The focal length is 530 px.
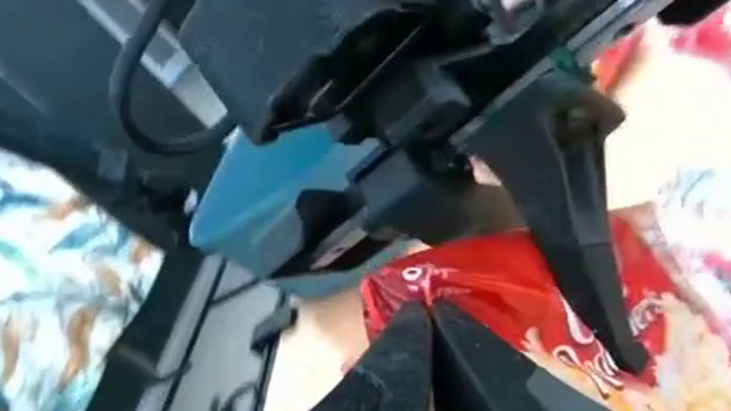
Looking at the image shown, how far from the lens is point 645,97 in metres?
0.387

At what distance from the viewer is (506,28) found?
146mm

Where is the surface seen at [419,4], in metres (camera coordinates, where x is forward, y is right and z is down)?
(0.133, 0.013, -0.050)

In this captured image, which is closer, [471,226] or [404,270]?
[404,270]

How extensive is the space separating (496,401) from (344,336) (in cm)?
36.1

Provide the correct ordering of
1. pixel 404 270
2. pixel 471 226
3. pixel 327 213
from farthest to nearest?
1. pixel 327 213
2. pixel 471 226
3. pixel 404 270

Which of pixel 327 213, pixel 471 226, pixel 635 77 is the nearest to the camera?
pixel 471 226

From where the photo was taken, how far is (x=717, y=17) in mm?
383

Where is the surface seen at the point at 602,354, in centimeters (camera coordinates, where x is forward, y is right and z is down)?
(14.1, 6.5, 4.1)

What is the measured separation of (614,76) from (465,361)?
0.416m

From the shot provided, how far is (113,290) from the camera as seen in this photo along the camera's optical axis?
2417 millimetres

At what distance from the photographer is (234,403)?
1.455 feet

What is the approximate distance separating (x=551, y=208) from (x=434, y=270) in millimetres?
43

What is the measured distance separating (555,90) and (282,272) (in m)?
0.123

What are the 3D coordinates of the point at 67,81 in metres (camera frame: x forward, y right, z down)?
(2.628, -1.460, -0.607)

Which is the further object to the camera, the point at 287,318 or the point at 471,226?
the point at 287,318

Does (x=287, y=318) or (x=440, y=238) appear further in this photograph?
(x=287, y=318)

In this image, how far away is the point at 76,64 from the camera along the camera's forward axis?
2.710 metres

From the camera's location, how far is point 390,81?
15.3cm

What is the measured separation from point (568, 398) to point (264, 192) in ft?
1.763

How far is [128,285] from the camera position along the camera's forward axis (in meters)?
2.465

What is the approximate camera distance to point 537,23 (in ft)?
0.469

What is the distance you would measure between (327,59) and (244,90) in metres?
0.022
